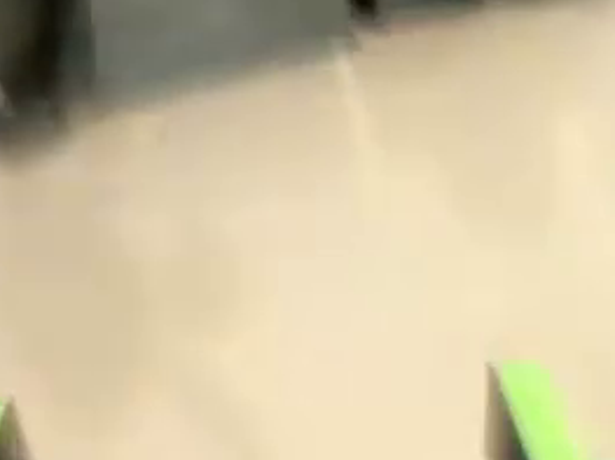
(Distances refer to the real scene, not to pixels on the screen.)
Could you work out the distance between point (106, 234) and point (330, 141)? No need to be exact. approx. 13 cm
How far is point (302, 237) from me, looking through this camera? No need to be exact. approx. 47 cm
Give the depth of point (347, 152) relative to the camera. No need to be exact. approx. 47 cm
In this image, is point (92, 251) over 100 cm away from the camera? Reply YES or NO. NO
